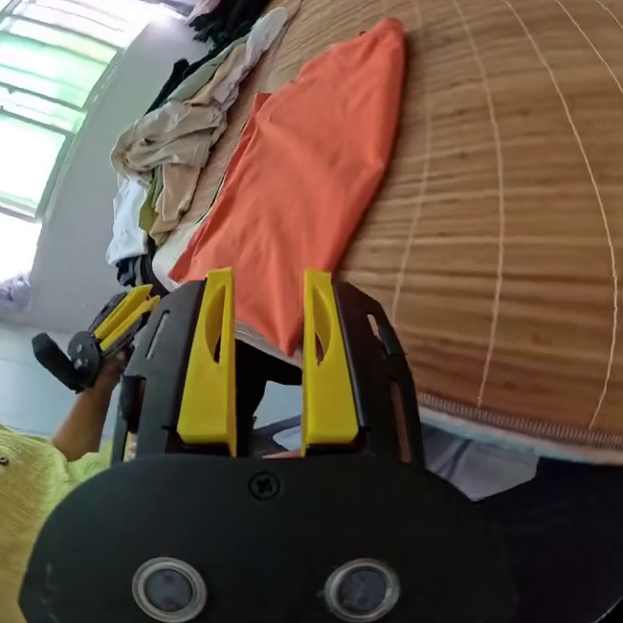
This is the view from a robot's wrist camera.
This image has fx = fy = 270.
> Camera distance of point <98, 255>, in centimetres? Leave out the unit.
134.3
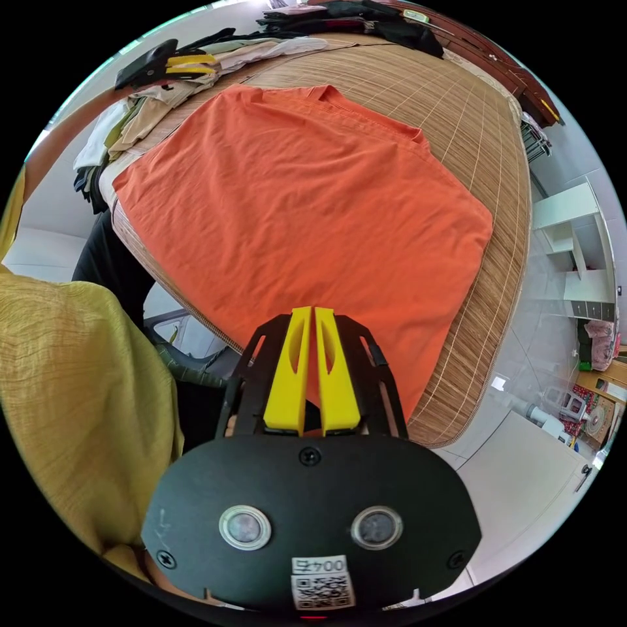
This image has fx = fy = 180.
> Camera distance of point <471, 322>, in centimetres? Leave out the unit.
19.2
